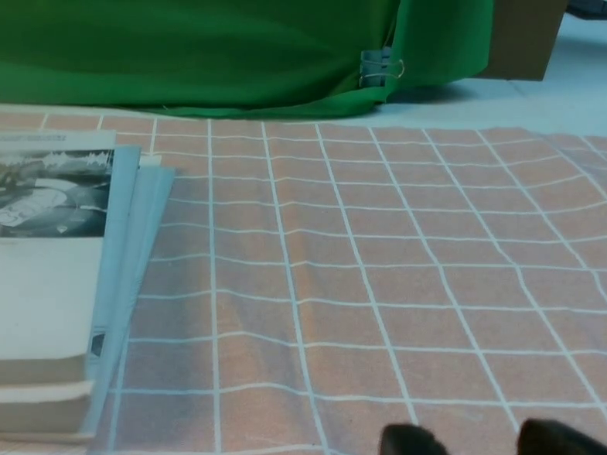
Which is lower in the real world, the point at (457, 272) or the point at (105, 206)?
the point at (457, 272)
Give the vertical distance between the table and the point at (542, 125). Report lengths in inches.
roughly 0.0in
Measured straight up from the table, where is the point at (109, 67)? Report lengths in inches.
roughly 1.1in
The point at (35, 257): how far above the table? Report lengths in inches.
roughly 1.2in
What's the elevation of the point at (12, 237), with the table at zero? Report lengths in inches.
roughly 1.2in
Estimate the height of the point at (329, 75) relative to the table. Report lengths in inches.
roughly 1.1in
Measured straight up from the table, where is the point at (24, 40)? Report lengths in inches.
roughly 2.0in
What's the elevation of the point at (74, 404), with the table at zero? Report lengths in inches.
roughly 0.8in
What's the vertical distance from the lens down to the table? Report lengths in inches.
roughly 8.9in
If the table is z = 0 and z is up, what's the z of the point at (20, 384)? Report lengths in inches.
roughly 0.9in
